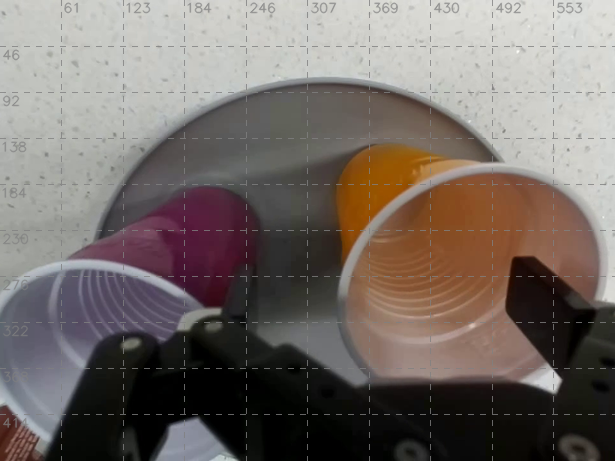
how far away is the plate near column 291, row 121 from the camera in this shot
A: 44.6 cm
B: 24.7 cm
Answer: B
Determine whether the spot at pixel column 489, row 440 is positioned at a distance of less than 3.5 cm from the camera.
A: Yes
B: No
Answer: B
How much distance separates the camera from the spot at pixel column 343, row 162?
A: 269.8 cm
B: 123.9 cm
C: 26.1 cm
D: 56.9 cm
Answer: C
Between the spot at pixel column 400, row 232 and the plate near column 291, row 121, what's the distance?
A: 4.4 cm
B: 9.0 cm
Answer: B
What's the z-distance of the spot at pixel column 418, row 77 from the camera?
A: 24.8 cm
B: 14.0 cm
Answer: A
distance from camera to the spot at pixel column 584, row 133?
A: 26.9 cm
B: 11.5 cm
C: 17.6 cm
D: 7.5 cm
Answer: A
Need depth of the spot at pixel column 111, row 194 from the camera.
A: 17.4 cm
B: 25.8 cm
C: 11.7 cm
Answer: B
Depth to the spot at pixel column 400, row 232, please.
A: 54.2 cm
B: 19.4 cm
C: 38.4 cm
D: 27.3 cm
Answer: D
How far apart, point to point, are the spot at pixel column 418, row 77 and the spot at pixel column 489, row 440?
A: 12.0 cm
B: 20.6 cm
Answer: B
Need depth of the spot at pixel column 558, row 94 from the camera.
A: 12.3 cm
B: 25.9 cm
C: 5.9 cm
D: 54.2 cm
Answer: B
